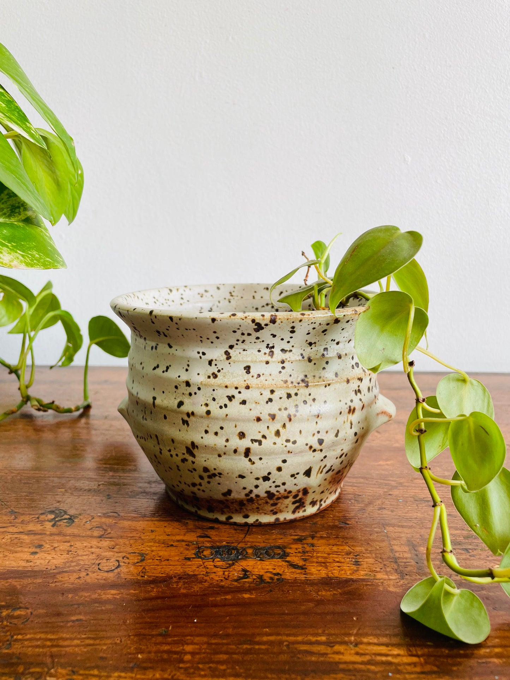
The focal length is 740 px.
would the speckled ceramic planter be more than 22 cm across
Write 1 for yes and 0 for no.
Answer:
0
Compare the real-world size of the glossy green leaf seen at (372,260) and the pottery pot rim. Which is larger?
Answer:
pottery pot rim
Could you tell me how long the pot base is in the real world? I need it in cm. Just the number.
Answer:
10.2
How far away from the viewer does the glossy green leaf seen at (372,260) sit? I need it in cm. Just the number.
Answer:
37.4
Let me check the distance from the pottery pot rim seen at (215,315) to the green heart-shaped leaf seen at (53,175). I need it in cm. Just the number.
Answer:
13.6
